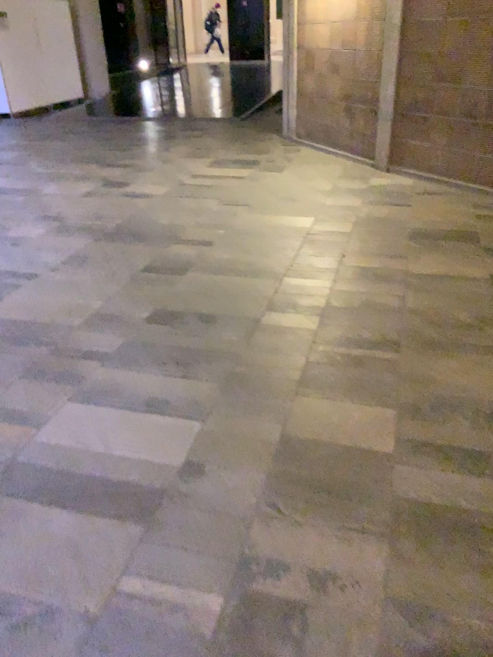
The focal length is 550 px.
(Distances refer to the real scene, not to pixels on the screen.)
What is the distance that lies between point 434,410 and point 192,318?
4.24 feet

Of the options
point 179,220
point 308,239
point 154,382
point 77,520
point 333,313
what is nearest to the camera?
point 77,520

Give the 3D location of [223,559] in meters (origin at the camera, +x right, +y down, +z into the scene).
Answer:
(-0.06, 0.67, 1.54)

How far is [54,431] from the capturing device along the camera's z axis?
207 centimetres

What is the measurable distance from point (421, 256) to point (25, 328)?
2.40m

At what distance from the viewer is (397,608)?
1399 mm

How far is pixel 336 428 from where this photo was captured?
2031 millimetres

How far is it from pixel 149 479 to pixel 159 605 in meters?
0.48

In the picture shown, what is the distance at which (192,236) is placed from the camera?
3.94m

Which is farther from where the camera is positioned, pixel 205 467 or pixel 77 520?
pixel 205 467

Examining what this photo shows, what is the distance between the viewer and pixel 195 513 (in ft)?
5.56

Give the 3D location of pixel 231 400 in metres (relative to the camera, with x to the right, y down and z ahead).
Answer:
(-0.06, 0.32, 2.21)

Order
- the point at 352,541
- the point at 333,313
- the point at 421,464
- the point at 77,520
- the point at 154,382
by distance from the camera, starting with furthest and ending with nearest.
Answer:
1. the point at 333,313
2. the point at 154,382
3. the point at 421,464
4. the point at 77,520
5. the point at 352,541

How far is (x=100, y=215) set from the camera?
4461 millimetres

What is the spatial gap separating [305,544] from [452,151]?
409 centimetres

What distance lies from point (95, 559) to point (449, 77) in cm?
455

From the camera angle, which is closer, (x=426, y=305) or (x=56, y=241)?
(x=426, y=305)

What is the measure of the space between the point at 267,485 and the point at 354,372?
762 mm

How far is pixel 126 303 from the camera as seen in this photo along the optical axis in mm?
3021

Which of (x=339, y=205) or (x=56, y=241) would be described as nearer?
(x=56, y=241)

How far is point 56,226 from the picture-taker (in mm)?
4289

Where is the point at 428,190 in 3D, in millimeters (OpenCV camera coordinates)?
(1625, -1165, 4836)

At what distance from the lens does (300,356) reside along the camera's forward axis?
8.13 feet
